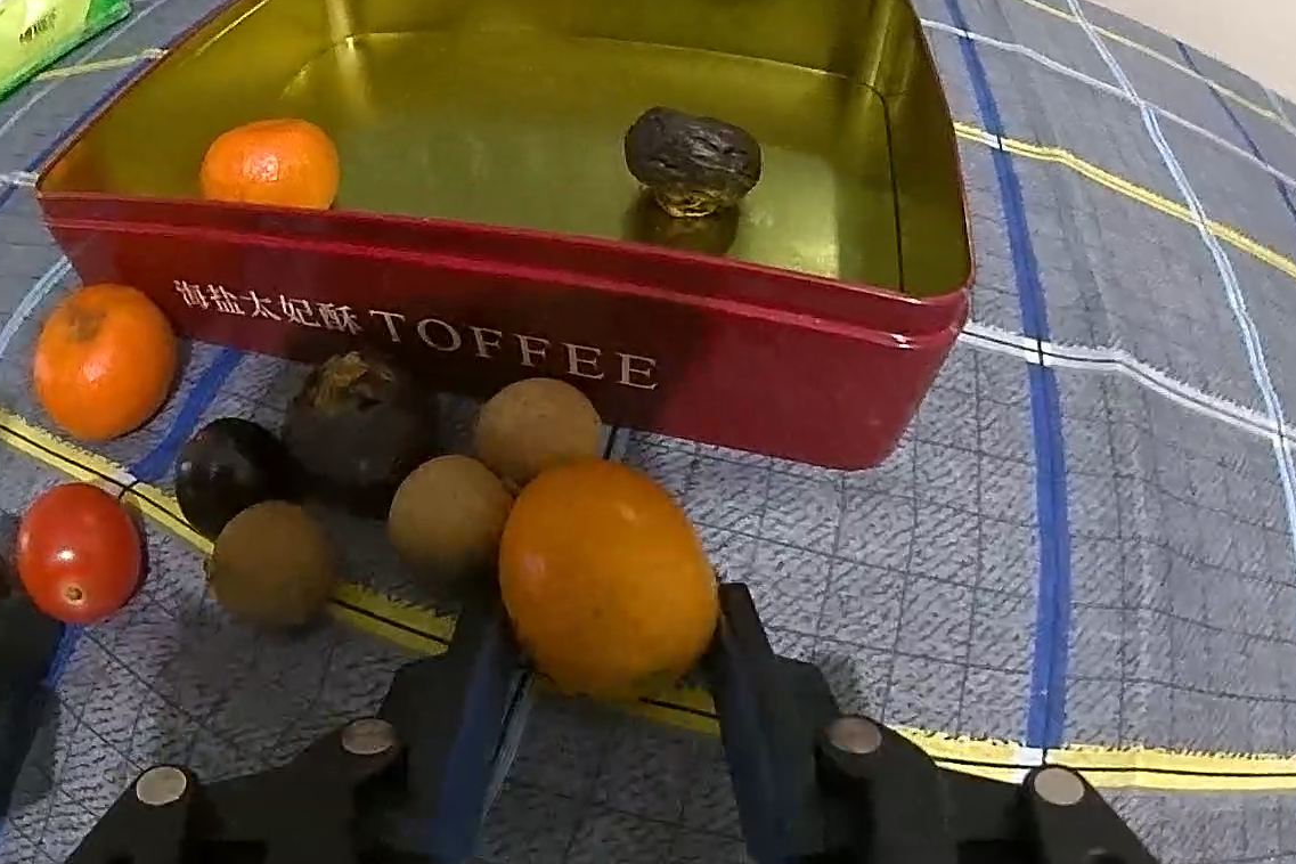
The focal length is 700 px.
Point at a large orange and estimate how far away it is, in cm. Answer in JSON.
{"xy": [608, 579], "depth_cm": 10.1}
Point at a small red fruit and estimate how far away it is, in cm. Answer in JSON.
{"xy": [75, 544], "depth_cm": 11.2}
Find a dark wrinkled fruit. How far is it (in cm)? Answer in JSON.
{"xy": [697, 163], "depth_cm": 16.8}
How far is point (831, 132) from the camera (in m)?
0.22
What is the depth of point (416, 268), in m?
0.12
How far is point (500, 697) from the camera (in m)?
0.10
